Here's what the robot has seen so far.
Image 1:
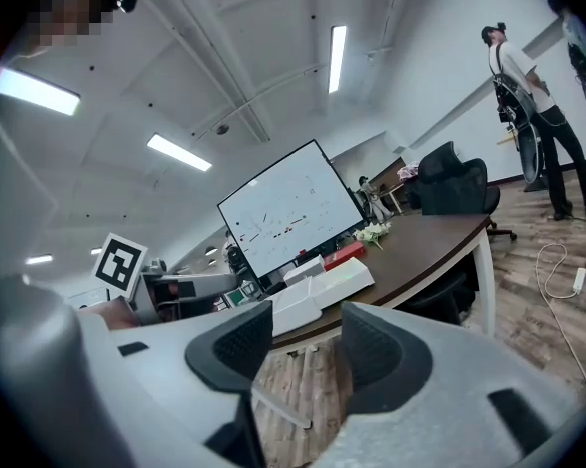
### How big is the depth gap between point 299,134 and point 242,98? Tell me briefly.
1.23 m more distance.

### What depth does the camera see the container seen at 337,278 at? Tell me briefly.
The container seen at 337,278 sits about 0.61 m away.

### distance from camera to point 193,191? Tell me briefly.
About 3.64 m.

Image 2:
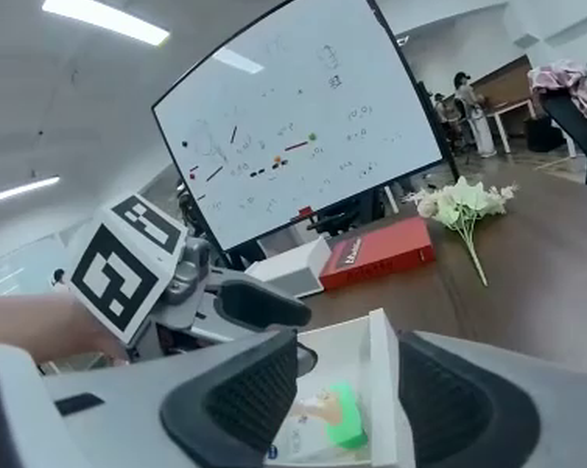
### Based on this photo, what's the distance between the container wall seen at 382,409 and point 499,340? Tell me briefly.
Close to 0.16 m.

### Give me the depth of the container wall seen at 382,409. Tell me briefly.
It's 0.15 m away.

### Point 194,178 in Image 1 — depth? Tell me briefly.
I'd estimate 3.54 m.

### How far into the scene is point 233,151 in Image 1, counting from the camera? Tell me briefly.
Estimated at 3.43 m.

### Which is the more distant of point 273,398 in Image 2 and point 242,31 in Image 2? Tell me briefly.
It's point 242,31 in Image 2.

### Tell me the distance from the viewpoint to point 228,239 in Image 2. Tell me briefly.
It's 1.26 m away.

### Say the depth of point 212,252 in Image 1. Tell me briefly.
I'd estimate 4.47 m.

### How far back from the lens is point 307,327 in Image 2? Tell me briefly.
Looks like 0.43 m.

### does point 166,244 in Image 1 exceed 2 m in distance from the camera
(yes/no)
Yes.

